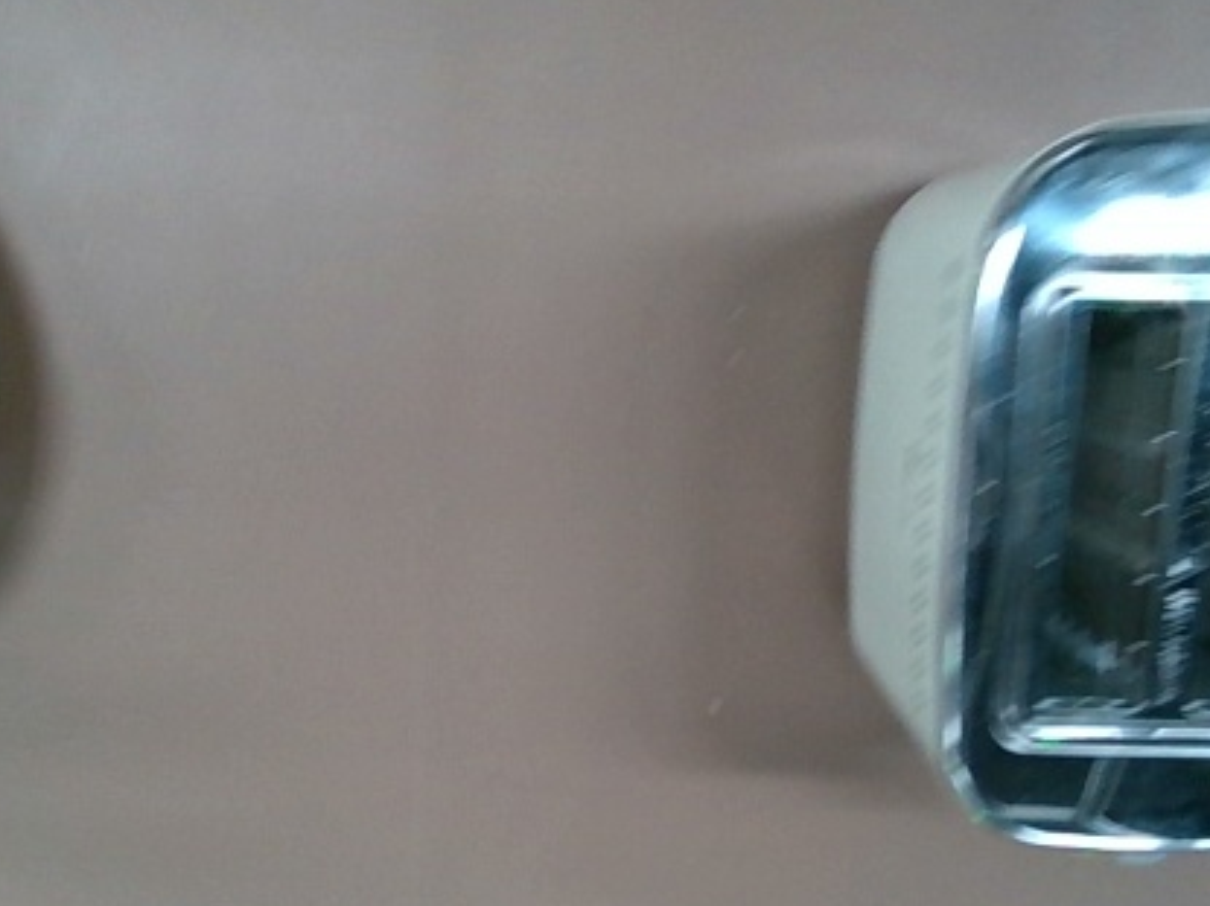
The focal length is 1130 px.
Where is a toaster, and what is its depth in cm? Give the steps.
Position in the image: (1158, 339)
Endpoints: (1101, 847), (1187, 118)
Size in pixels = √((1187 - 1101)² + (847 - 118)²) = 734 px
True size ≈ 25.0 cm
Distance = focal length × true size / size in pixels = 1130 × 25.0 / 734 = 38.5 cm
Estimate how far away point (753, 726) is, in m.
0.59
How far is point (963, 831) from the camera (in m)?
0.60
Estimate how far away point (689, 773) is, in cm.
59.6
